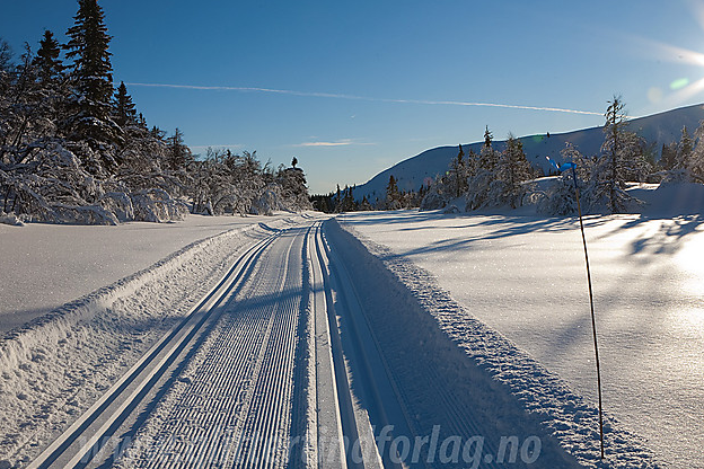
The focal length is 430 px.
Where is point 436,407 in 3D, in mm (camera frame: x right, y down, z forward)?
(835, 1701, 4372)

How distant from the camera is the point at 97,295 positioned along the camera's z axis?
295 inches

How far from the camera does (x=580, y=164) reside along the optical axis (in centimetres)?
3549

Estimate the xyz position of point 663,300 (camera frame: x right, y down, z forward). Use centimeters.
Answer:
(539, 112, 742)

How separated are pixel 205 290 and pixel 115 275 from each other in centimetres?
204

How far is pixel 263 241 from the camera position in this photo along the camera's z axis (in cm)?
2023

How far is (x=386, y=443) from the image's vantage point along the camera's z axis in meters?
3.81

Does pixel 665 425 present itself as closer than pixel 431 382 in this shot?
Yes

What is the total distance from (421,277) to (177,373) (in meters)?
5.38

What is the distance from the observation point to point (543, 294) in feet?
26.3

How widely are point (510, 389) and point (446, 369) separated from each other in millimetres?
1053

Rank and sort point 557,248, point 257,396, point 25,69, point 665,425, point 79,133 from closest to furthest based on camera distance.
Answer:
point 665,425 < point 257,396 < point 557,248 < point 25,69 < point 79,133

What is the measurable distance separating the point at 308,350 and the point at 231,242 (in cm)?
1369

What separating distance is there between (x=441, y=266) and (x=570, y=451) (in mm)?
8221

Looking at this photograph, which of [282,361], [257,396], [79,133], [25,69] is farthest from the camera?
[79,133]

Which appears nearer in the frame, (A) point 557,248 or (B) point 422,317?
(B) point 422,317

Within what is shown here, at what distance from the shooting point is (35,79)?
2199 centimetres

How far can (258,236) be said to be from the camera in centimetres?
2378

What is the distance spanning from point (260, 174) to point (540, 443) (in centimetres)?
7038

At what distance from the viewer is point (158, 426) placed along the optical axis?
159 inches

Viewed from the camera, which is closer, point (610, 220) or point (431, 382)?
point (431, 382)

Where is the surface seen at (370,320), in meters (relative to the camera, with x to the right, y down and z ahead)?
(0.32, 1.43, 7.32)

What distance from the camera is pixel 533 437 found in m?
3.54
